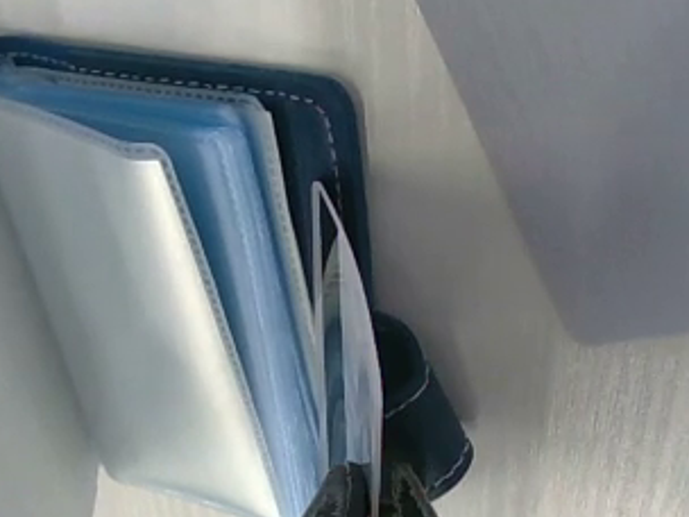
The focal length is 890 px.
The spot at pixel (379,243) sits 5.9 in from the camera.
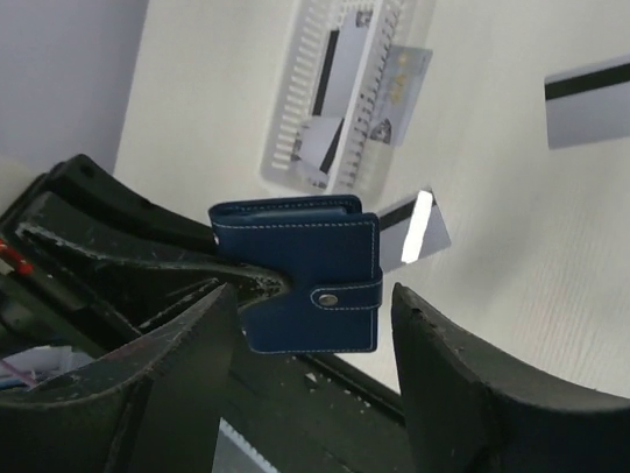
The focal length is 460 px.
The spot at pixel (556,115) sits 12.3 in from the camera.
